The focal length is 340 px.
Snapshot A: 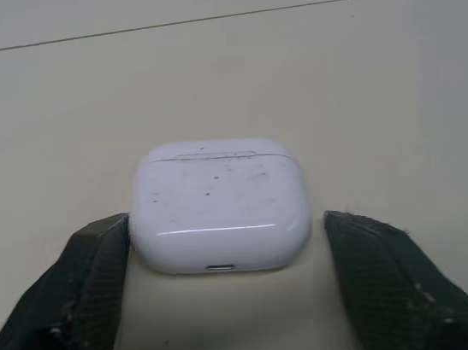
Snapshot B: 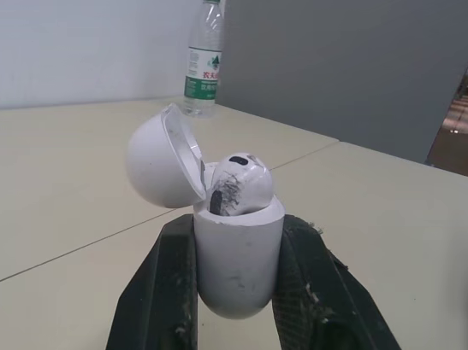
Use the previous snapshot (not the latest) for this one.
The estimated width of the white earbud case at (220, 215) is two inches.
